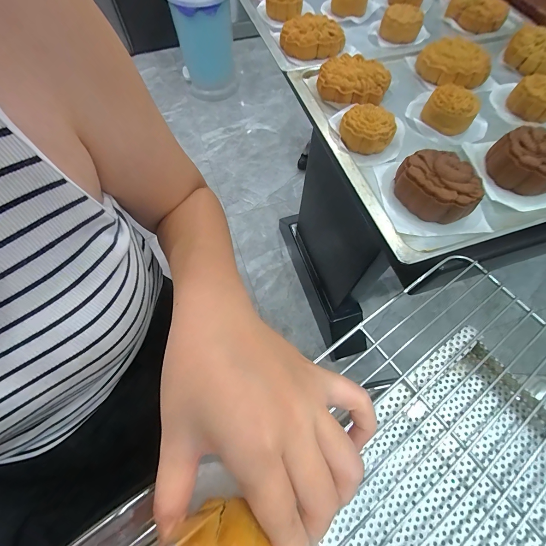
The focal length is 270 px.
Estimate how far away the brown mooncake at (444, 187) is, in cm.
27.4
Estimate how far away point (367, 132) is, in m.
0.302
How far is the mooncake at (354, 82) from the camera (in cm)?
35.7
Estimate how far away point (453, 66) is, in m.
0.350
